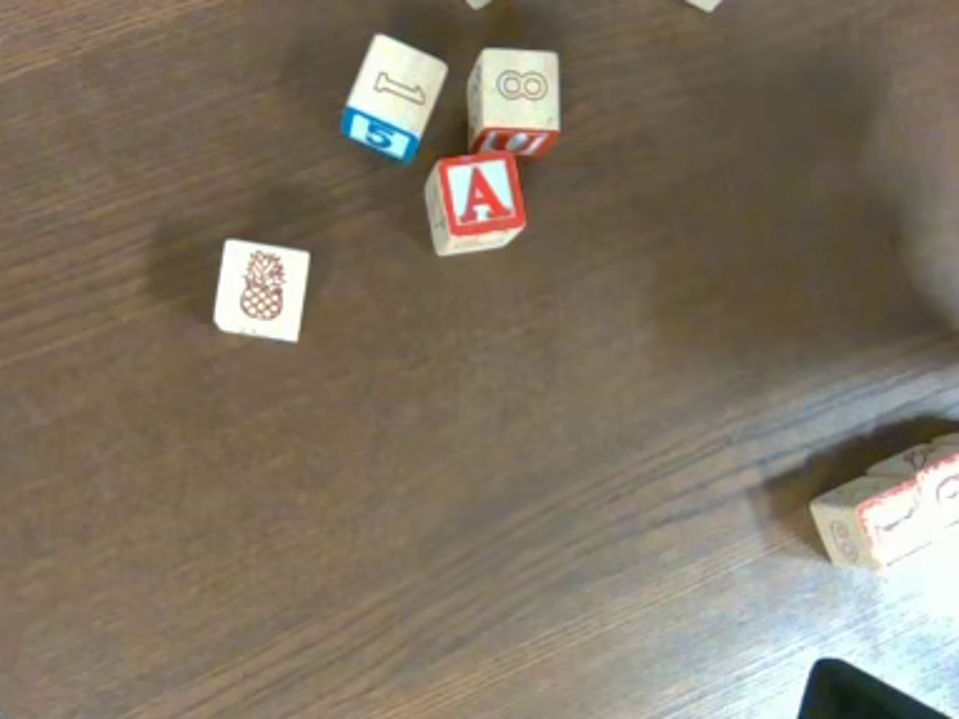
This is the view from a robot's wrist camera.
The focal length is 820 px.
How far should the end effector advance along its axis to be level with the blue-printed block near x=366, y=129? About 10.1 in along the axis.
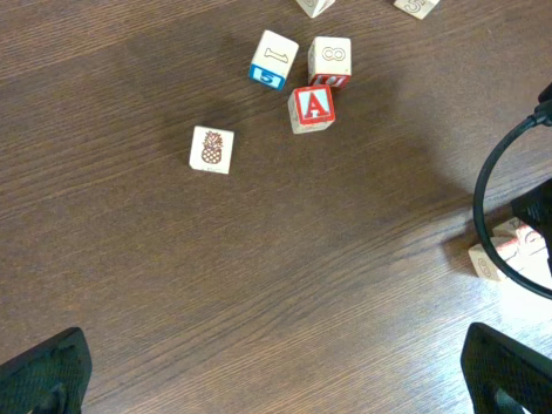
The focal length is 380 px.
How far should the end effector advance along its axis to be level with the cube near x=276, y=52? About 10.0 in along the axis.
